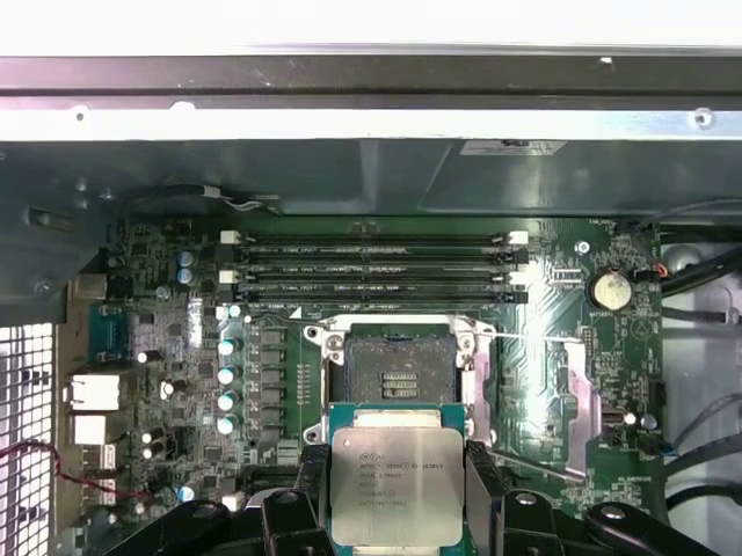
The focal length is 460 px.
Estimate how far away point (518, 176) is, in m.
0.18
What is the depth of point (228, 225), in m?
0.25
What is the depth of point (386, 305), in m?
0.25
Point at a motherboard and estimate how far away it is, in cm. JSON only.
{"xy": [248, 323], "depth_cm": 24.8}
